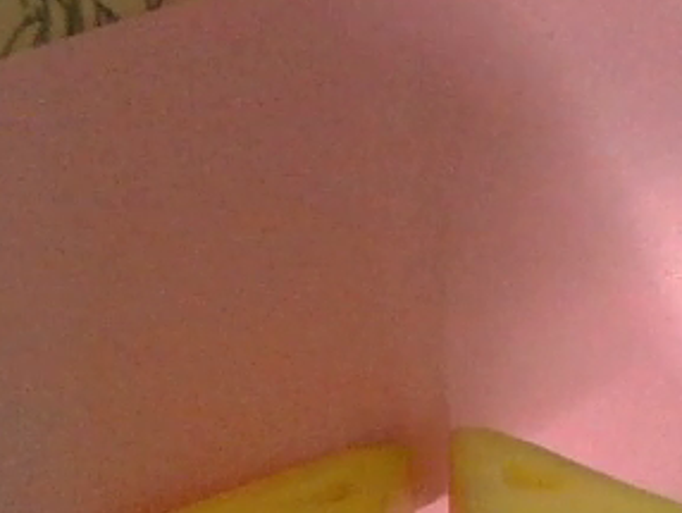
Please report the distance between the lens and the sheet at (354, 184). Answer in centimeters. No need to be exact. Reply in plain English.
The distance between the lens and the sheet at (354, 184) is 8 centimeters.
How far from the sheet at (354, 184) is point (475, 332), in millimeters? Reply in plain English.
A string stretched from point (475, 332) to the sheet at (354, 184) would measure 23 millimeters.
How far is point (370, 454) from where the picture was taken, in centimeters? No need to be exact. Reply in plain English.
The distance from the camera to point (370, 454) is 9 centimeters.
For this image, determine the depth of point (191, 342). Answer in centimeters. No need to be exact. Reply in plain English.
From the lens, point (191, 342) is about 8 centimeters away.
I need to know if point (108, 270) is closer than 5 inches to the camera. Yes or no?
yes
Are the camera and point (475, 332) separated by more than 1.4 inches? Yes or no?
yes
